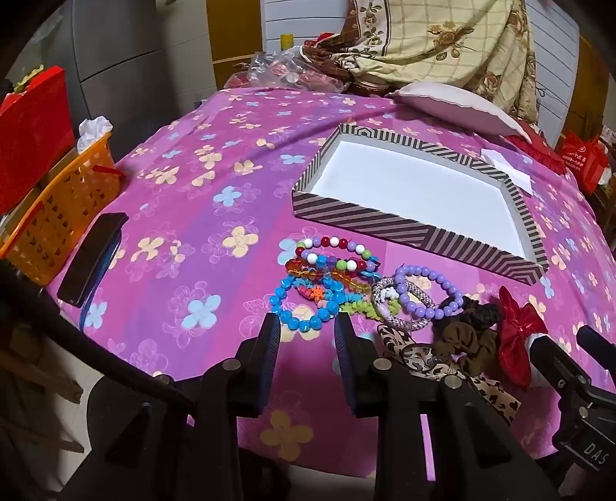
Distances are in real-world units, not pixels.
(1) What is the direct line distance between the spot at pixel (244,239) and the spot at pixel (420,405)? Reply in plain English.
Solution: Somewhere around 229 millimetres.
(2) If you stretched a string from the spot at pixel (126,162) straight to the spot at pixel (143,219), how long would it be? Reply in plain English.
Solution: They're about 309 millimetres apart.
(3) How far do you reckon the spot at pixel (369,227) is from the spot at pixel (226,103)? Reply in plain English.
Solution: I'd say 618 millimetres.
(4) How far does the camera sit from the spot at pixel (420,405)? Reply in plain English.
Solution: Looks like 63 millimetres.
(5) For this image, determine the depth of the spot at pixel (365,108). Reply in plain English.
Solution: It's about 559 millimetres away.
(6) Given the spot at pixel (126,162) and the spot at pixel (244,239), return the one farther from the camera. Reply in plain English.
Solution: The spot at pixel (126,162) is the farther one.
